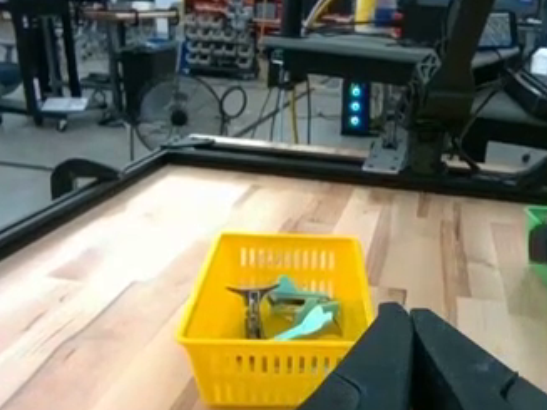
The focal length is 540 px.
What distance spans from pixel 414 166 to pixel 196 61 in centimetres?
322.4

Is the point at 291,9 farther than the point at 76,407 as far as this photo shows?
Yes

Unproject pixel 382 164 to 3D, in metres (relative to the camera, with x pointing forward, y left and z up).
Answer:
(0.776, -0.159, 0.058)

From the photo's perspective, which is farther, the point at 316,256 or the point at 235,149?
the point at 235,149

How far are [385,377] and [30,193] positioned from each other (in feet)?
9.524

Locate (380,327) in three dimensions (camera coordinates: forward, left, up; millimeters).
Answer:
(93, -19, -22)

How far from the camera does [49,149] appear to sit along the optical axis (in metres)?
3.339

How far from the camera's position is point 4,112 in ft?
12.912

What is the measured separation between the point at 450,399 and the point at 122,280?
46.7 cm

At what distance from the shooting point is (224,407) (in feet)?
1.156

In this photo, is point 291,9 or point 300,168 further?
point 291,9

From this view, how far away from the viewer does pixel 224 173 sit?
79.9cm

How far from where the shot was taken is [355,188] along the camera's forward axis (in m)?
0.744

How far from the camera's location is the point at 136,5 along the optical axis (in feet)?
12.031

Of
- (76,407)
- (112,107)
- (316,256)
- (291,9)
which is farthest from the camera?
(112,107)

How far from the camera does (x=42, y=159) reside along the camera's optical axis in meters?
3.169

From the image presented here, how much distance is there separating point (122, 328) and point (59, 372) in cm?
5.7

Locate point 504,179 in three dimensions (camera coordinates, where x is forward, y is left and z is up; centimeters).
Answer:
(72.4, -32.4, 3.6)

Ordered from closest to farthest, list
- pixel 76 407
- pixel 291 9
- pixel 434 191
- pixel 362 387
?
pixel 362 387 → pixel 76 407 → pixel 434 191 → pixel 291 9

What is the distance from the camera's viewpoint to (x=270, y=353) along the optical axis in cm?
32.2

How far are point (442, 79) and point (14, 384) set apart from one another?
53.1 centimetres

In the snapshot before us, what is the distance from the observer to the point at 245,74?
12.223 ft

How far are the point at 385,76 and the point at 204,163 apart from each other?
396mm
